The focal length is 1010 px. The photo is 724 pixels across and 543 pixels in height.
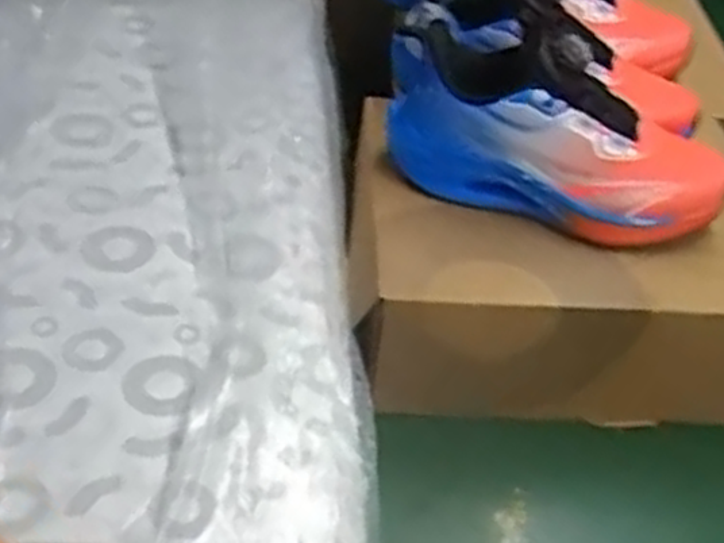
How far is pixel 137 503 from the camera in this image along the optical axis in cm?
54.1

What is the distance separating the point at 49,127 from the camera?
793 millimetres

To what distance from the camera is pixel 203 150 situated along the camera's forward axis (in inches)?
30.41

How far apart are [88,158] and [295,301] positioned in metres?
0.214

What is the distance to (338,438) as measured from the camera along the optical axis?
1.979 ft

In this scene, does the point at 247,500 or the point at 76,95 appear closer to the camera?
the point at 247,500

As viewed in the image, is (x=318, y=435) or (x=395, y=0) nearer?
(x=318, y=435)

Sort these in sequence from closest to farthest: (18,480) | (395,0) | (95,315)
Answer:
(18,480)
(95,315)
(395,0)

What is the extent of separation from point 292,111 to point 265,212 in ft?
0.462

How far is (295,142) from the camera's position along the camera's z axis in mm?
802

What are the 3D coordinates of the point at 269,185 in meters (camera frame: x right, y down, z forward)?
(-0.068, -0.063, 0.744)

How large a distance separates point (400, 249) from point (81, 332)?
0.694ft

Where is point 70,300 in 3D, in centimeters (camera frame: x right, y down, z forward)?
(-18.6, 1.9, 64.5)

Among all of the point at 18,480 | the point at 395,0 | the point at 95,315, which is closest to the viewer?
the point at 18,480

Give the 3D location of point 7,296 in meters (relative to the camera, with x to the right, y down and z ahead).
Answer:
(-0.225, 0.016, 0.641)

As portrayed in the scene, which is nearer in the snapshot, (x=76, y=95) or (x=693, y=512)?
(x=693, y=512)

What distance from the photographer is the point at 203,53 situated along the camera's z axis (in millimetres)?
875

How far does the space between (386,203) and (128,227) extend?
0.181 metres

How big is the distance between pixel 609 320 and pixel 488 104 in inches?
6.46

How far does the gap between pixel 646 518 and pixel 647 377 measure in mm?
96

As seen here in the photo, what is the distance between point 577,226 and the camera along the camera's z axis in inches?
27.17

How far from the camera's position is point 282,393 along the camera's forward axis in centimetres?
60.9

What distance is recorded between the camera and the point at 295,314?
2.180ft
